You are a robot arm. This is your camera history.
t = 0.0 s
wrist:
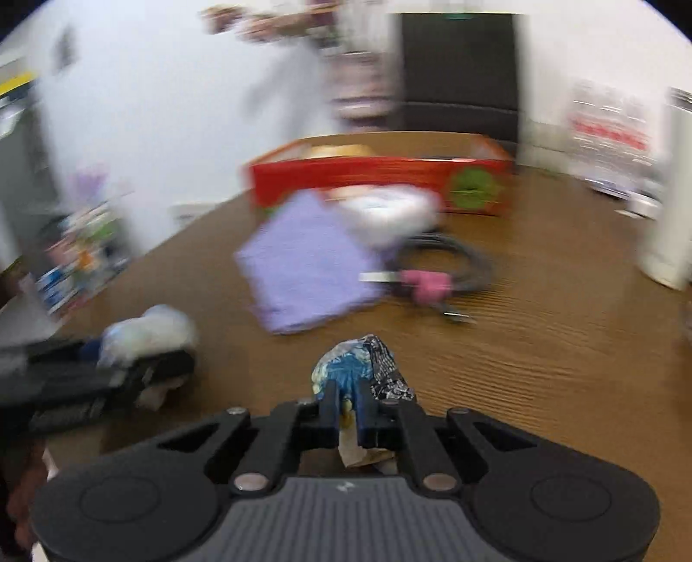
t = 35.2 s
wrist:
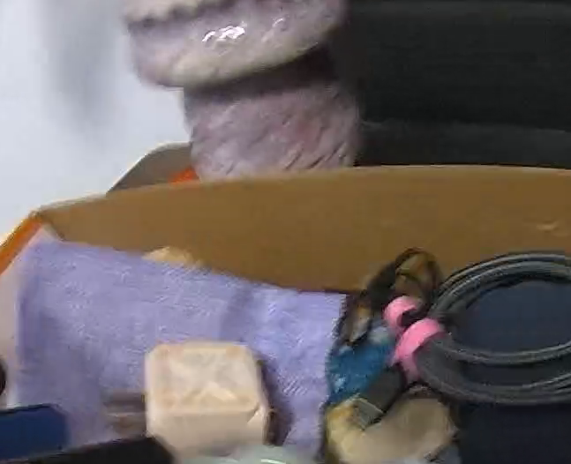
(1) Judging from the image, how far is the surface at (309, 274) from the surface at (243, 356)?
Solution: 6.8 cm
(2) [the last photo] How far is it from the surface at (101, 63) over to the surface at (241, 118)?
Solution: 24.2 cm
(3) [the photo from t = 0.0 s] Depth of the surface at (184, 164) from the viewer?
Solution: 99.3 cm
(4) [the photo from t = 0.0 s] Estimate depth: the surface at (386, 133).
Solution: 51.1 cm
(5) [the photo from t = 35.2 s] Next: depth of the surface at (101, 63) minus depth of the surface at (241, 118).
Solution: 18.0 cm
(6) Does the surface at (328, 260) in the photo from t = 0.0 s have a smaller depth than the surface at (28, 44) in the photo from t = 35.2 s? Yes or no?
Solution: Yes
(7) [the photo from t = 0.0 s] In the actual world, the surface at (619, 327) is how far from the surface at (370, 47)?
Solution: 71.4 cm
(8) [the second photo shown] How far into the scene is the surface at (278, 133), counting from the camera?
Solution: 37.3 cm
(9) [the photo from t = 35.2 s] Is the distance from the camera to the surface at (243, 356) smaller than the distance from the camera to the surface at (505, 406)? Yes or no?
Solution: No
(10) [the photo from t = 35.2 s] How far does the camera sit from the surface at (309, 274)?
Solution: 30.1 cm
